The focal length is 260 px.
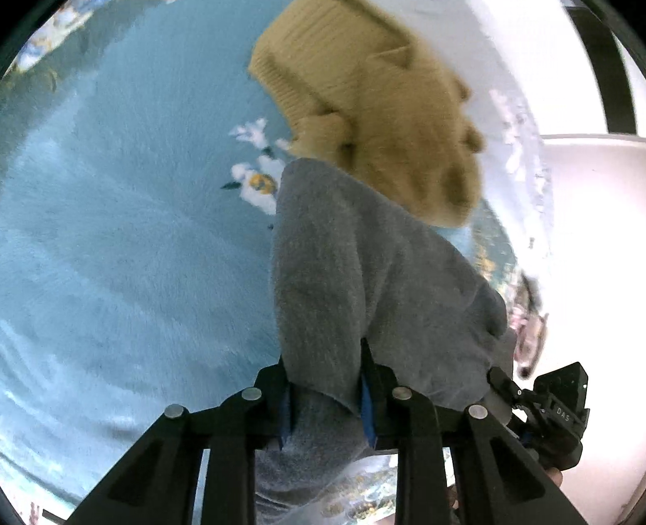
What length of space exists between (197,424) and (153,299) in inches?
6.77

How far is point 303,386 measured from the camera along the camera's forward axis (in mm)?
87

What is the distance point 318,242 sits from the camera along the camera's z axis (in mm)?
112

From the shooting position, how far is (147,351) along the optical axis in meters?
0.185

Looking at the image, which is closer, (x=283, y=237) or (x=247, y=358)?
(x=283, y=237)

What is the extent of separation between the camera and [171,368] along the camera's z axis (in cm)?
19.7

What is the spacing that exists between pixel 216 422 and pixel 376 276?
105 millimetres

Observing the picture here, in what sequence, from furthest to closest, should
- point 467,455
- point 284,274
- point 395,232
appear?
point 395,232, point 284,274, point 467,455

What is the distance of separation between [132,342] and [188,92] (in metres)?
0.244

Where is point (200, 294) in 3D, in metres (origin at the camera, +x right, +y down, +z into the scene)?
(-0.112, 0.028, 0.215)

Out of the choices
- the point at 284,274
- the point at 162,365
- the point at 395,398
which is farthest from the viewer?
the point at 162,365

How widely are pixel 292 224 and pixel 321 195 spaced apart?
0.83 inches

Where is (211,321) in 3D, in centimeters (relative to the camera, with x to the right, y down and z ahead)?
(-10.5, 5.4, 22.0)

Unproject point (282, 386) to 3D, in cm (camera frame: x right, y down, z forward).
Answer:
(-1.4, 4.3, 8.1)

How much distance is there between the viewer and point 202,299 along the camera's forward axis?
0.216m

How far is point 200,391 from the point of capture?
0.212 metres

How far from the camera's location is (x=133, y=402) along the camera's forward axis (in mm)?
172

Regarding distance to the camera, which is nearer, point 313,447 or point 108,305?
point 313,447

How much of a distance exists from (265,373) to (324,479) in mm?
59

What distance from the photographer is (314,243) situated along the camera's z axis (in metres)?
0.111

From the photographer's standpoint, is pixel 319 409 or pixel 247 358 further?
pixel 247 358

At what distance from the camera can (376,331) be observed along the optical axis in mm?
134

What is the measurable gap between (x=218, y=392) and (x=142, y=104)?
30.1 centimetres
